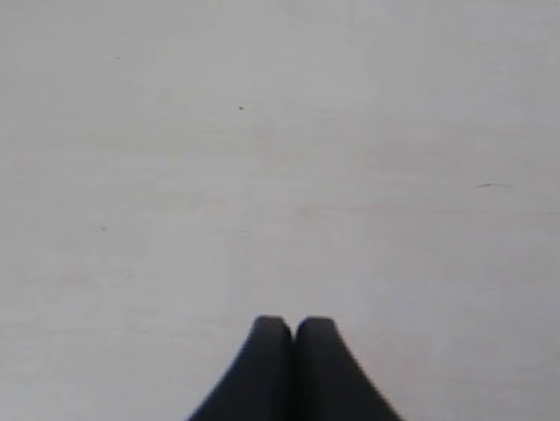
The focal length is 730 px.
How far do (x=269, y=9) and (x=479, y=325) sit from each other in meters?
0.203

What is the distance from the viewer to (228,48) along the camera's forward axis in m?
0.389

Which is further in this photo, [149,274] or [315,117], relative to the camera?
[315,117]

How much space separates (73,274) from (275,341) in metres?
0.236

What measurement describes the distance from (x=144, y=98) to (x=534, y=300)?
21.4 cm

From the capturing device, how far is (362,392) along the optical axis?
0.304ft

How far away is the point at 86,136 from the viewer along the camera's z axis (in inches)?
14.00

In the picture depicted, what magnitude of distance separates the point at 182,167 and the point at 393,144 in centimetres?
10.9

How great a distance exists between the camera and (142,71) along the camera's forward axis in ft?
1.234

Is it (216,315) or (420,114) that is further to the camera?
(420,114)

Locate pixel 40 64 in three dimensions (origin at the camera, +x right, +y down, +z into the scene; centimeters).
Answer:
(-12.3, -7.5, 37.1)

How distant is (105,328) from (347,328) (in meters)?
0.106

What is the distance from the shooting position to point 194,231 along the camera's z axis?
340 mm

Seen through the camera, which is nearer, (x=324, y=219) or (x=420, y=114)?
(x=324, y=219)

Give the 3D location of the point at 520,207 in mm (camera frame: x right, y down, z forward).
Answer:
(120, -2, 365)

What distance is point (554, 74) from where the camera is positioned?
40.6cm

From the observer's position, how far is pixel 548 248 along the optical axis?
357 mm

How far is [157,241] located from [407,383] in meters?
0.128

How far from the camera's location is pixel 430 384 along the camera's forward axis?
32.1 cm

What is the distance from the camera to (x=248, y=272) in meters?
0.334

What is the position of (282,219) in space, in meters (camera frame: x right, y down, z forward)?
(0.001, 0.004, 0.348)
